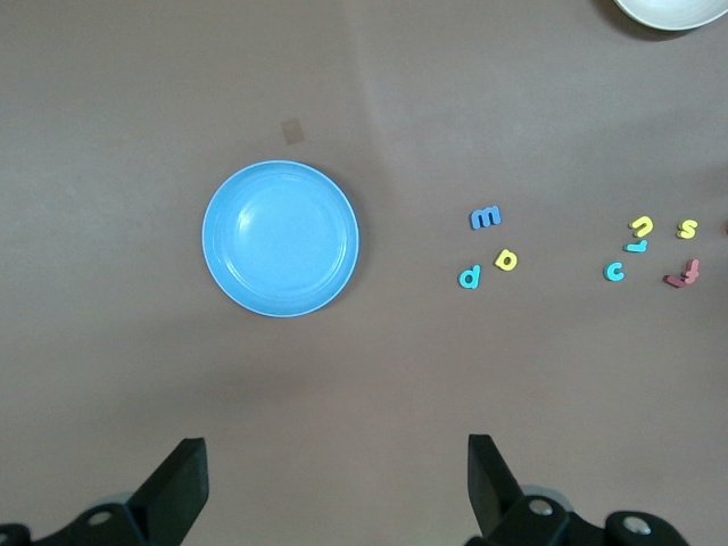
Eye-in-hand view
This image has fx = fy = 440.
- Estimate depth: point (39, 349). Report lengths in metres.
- It's roughly 0.595 metres from the lens.
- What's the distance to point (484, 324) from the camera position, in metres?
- About 0.601 metres.
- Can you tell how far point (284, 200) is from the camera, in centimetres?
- Somewhere near 56.3 centimetres.
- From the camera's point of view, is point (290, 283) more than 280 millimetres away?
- Yes
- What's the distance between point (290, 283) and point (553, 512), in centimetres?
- Around 50.1 centimetres, point to point.
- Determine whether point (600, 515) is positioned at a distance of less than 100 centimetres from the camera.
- Yes
